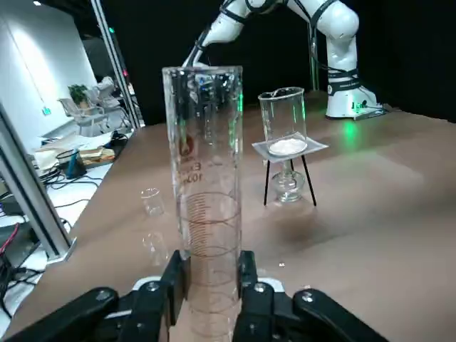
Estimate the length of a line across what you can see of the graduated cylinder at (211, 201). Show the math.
True size ~ 3.0 cm
Edge pixels: (176, 203), (241, 201)
Size in pixels = sqrt((241 - 176)**2 + (203 - 201)**2) = 65 px
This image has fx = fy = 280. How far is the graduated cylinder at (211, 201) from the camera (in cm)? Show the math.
Distance = focal length * true size / size in pixels = 280 * 3.0 / 65 = 12.9 cm
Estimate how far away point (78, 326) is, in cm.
8.9
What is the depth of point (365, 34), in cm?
112.0
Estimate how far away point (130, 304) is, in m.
0.10
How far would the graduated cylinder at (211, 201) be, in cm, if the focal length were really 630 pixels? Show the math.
Distance = focal length * true size / size in pixels = 630 * 3.0 / 65 = 29.1 cm
